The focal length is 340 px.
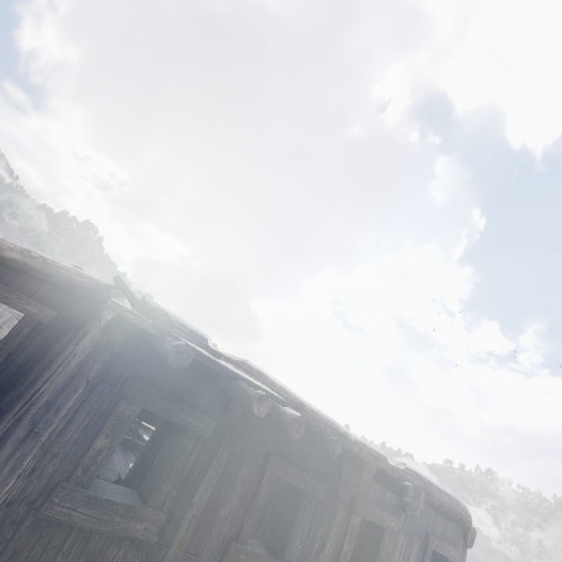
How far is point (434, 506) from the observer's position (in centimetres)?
729

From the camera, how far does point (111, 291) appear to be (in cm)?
573

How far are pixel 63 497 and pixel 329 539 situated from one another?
4.16 meters

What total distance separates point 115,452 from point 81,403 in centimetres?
675

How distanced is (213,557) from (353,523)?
2.59 meters

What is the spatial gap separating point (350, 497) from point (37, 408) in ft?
16.5

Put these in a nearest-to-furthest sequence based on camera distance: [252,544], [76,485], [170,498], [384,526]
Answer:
[76,485]
[170,498]
[252,544]
[384,526]

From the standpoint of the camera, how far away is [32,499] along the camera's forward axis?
3326 millimetres

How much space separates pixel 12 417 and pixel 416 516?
7179mm

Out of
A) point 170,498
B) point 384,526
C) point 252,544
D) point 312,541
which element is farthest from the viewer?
point 384,526

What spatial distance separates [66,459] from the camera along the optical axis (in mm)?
3528

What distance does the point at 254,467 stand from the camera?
492 cm

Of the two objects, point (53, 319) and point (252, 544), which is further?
point (53, 319)

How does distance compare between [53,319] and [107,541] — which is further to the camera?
[53,319]

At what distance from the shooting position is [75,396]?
3.58 metres

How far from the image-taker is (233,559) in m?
4.51

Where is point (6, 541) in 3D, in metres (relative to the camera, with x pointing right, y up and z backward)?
(-2.57, -2.44, -3.19)

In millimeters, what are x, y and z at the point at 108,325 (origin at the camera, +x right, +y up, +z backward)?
(-1969, -503, -3828)

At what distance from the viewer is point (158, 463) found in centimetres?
430

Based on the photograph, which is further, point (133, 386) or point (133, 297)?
point (133, 297)

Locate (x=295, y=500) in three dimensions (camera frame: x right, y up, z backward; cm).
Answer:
(21, -341, -544)

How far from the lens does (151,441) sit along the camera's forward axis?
20.1 ft

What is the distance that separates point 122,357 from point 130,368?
0.54 feet
